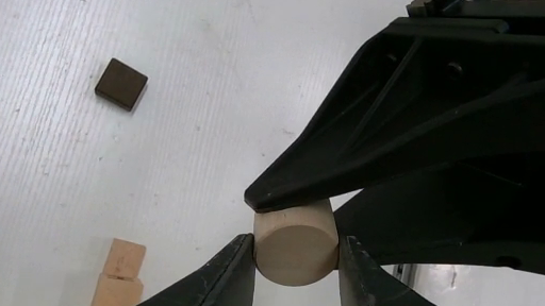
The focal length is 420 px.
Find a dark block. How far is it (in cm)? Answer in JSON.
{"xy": [120, 86], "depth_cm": 32.2}
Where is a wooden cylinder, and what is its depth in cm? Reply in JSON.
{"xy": [295, 238], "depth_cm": 13.8}
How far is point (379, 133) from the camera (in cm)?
13.7
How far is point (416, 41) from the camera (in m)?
0.137
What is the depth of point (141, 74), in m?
0.329
